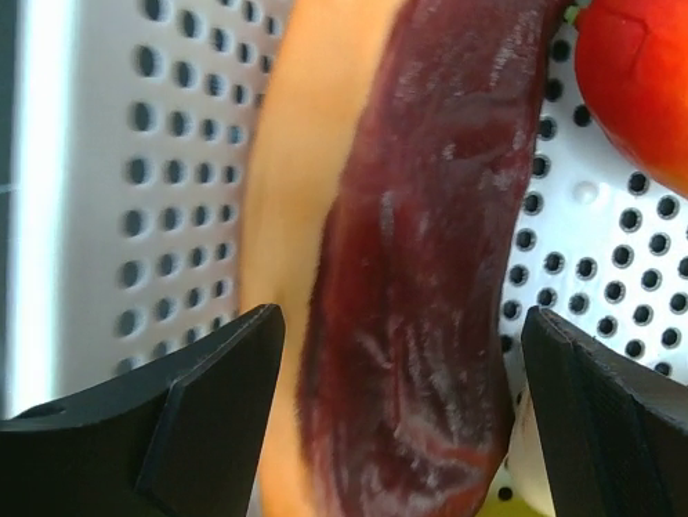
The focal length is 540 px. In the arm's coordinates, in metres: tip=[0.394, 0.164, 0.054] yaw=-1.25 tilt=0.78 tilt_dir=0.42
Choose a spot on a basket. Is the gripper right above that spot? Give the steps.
Basket: pixel (152, 25)
Going straight down, the gripper lands at: (404, 319)
Error right in the image: about -0.047 m
Error up in the image: about 0.069 m
Image right, in the arm's axes = (cos(yaw), sin(yaw)) = (cos(-1.25), sin(-1.25)) = (0.315, -0.949)
Image up, in the arm's axes = (-sin(yaw), cos(yaw)) = (0.949, 0.315)
Move = error right * image right + error up * image up = -0.047 * (0.315, -0.949) + 0.069 * (0.949, 0.315) = (0.051, 0.066) m
Target = tip + move = (0.394, 0.164) + (0.051, 0.066) = (0.445, 0.230) m
Distance to move = sqrt(0.051^2 + 0.066^2) = 0.083 m
Lined up (within 0.02 m)? 0.083 >= 0.02, so no
